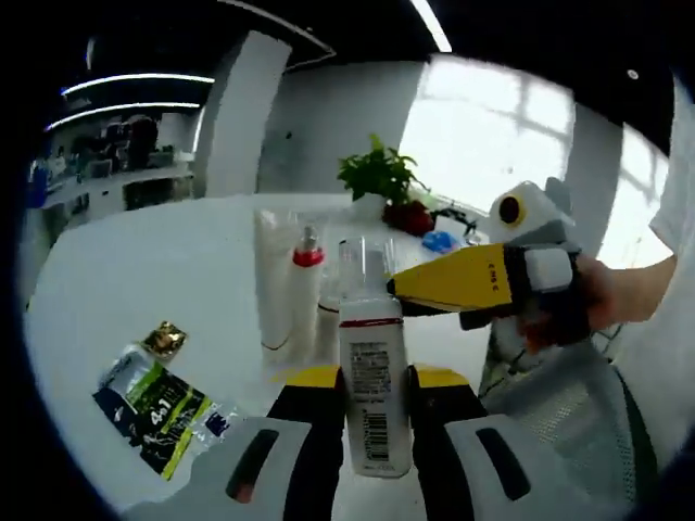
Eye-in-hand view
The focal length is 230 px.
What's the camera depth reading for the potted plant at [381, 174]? 93.1 cm
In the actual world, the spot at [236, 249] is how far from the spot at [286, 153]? 285.4 cm
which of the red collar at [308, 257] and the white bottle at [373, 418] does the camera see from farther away The red collar
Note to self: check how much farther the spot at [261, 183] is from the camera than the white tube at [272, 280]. 280.6 cm
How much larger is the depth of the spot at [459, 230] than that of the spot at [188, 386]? 61.6 cm
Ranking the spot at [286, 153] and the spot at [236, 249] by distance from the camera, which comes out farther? The spot at [286, 153]
